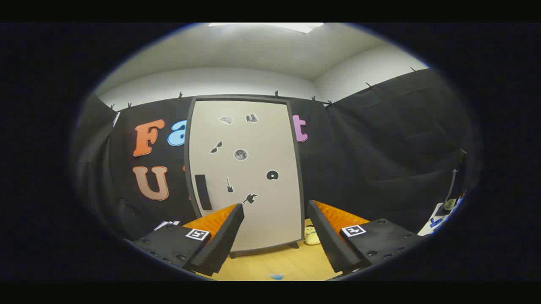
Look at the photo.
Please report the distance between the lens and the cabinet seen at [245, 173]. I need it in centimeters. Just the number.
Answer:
42.4
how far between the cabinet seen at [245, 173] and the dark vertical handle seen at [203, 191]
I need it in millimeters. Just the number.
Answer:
150
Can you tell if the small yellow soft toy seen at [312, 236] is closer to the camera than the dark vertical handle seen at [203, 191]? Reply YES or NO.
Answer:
NO
